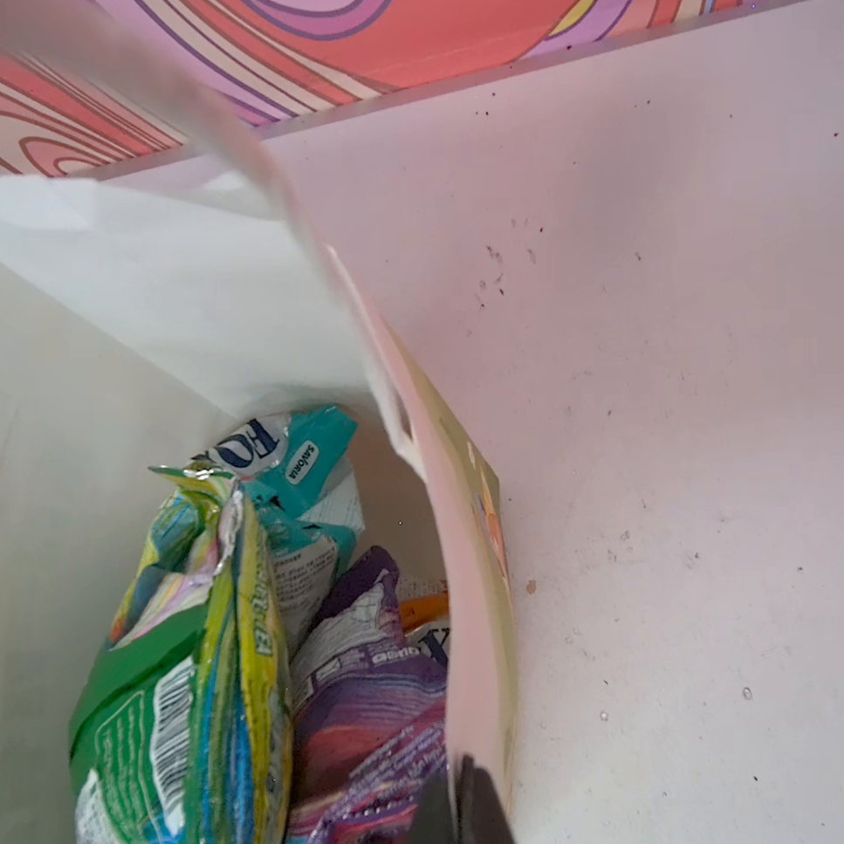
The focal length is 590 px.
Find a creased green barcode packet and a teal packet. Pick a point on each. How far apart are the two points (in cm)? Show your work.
Creased green barcode packet: at (181, 712), depth ≈ 17.9 cm
Teal packet: at (286, 454), depth ≈ 28.7 cm
Difference in the image plane ≈ 7.6 cm
Depth difference = 28.7 - 17.9 = 10.8 cm
Straight-line distance = √(difference in the image plane² + depth difference²) = √(7.6² + 10.8²) = 13.2 cm
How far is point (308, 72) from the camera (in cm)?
49.3
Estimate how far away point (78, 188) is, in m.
0.159
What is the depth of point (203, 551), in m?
0.210
